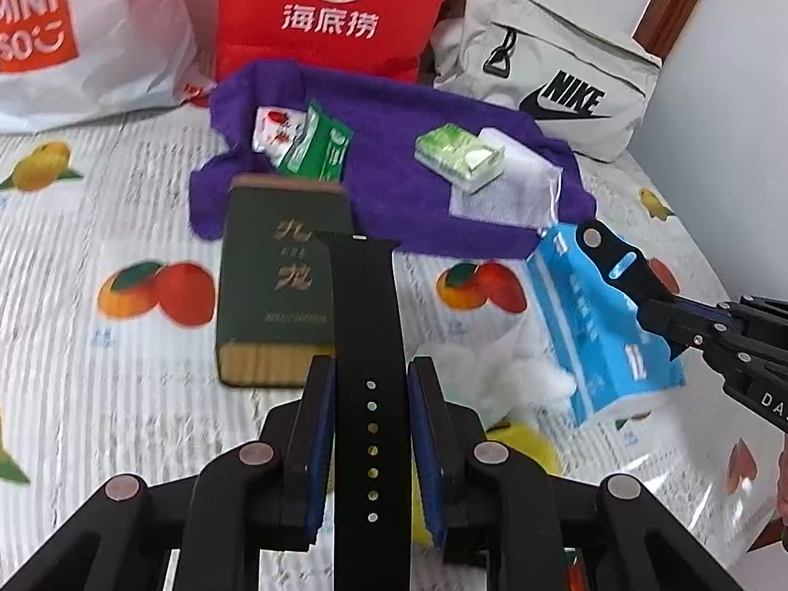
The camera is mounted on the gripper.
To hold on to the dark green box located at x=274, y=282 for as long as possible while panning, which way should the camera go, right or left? left
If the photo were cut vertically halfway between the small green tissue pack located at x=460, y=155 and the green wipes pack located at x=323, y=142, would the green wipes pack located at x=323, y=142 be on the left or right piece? left
